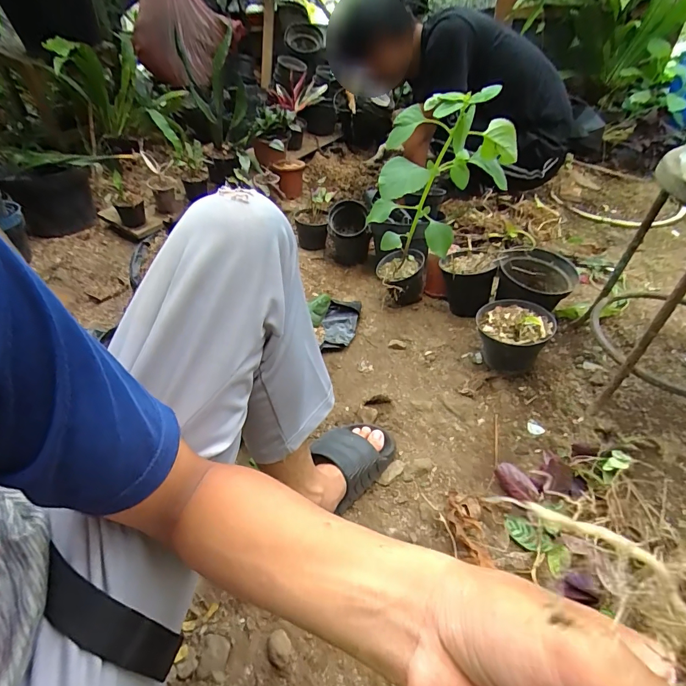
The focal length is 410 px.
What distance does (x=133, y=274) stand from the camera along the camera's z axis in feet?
2.801

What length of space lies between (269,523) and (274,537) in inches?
0.49

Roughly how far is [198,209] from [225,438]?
0.212 metres

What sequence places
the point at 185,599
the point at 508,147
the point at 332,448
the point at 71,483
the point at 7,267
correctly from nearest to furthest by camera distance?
1. the point at 7,267
2. the point at 71,483
3. the point at 185,599
4. the point at 332,448
5. the point at 508,147

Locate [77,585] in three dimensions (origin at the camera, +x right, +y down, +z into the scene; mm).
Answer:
(-194, 177, 299)

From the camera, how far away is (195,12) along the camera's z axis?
6.769 feet

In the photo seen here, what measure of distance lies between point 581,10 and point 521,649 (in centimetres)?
236.6

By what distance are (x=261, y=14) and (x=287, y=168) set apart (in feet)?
4.557

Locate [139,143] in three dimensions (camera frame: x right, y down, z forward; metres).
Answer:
(-0.845, -0.827, 1.699)

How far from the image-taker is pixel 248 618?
57.3 cm

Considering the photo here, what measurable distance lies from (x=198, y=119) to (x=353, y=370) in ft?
4.873

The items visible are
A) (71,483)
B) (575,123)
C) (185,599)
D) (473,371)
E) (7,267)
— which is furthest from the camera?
(575,123)

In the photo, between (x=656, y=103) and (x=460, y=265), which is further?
(x=656, y=103)

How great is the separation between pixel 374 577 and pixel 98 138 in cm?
204.5

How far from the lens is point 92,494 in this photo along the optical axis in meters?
0.252

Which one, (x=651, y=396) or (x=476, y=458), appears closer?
(x=476, y=458)

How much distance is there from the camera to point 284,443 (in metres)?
0.501

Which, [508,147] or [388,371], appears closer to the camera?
[508,147]

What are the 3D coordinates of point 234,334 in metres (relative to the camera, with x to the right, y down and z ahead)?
(-0.097, -0.008, 0.367)

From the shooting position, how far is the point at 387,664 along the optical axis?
0.589ft

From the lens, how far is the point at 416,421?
2.578 feet

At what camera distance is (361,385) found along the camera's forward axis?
0.886 metres

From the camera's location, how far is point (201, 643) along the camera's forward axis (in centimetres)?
55.5
